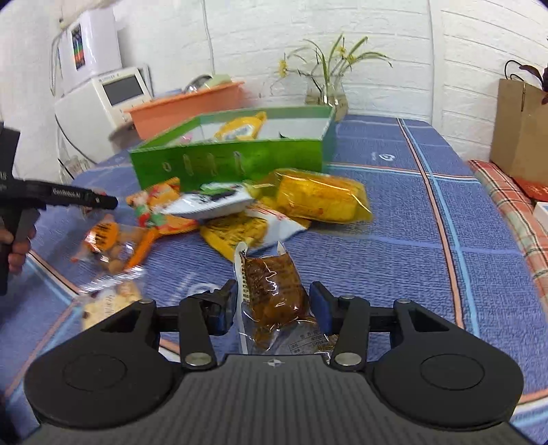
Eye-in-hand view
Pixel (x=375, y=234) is 0 millimetres above the table.
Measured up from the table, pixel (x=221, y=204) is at 46 millimetres.
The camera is 146 millimetres above the table.
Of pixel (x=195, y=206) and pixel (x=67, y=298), pixel (x=195, y=206) is higher.
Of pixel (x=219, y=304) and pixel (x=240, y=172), pixel (x=219, y=304) is higher.
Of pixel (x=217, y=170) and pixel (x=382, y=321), pixel (x=382, y=321) is higher.
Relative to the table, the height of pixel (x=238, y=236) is 21 millimetres.
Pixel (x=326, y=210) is 26 millimetres above the table.
